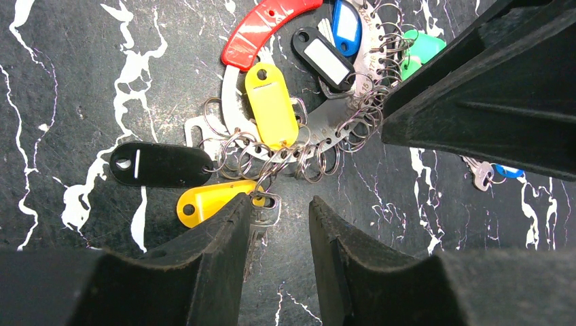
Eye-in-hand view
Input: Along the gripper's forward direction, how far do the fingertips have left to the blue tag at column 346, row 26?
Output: Around 0.113 metres
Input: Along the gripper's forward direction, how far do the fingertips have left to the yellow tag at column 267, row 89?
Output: Around 0.052 metres
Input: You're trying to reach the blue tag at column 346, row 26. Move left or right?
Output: Right
